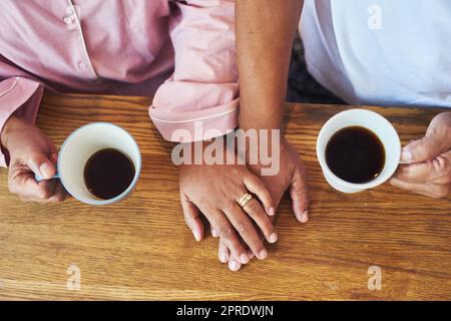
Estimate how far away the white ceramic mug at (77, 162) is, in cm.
59.6
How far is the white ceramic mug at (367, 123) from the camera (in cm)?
62.2
